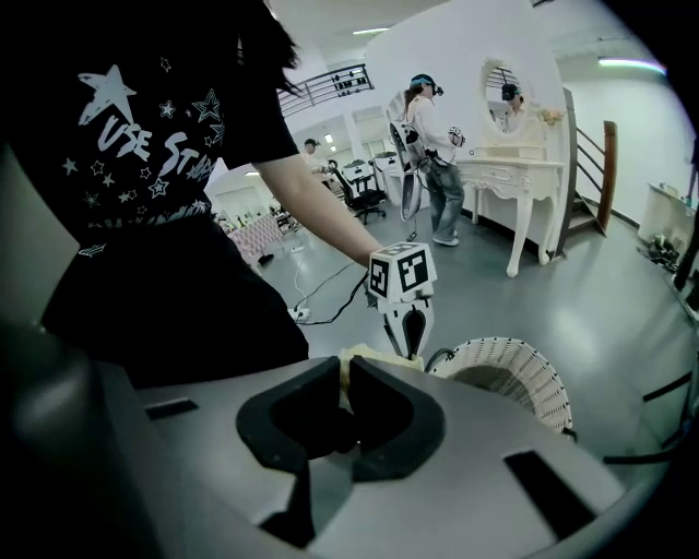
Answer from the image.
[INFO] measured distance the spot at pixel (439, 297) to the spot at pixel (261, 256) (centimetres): 295.9
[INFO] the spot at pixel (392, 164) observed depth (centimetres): 297.4
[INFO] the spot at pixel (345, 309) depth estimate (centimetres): 122.1
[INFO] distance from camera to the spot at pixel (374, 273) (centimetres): 25.1
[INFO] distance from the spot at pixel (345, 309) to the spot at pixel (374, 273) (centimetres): 100.4
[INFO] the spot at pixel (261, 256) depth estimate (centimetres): 286.1
